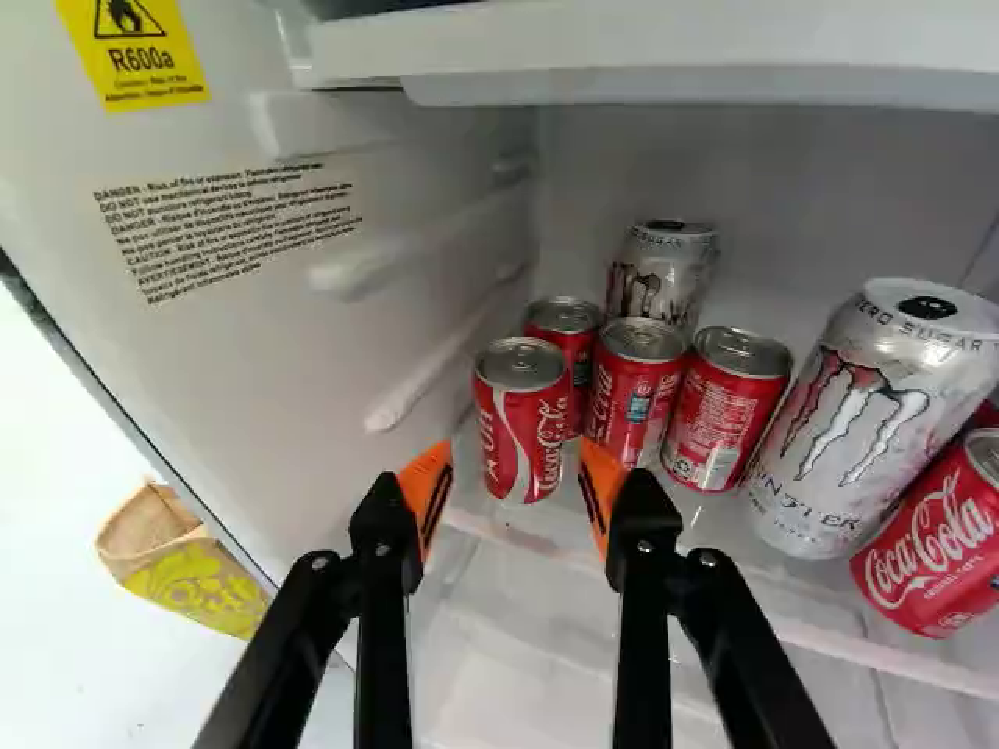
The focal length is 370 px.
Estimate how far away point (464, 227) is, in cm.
25.4
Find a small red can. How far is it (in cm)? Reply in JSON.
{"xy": [526, 422], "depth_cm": 20.8}
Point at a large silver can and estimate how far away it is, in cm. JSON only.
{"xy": [870, 422], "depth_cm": 16.1}
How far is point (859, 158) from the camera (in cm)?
26.8
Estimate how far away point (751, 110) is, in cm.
27.9
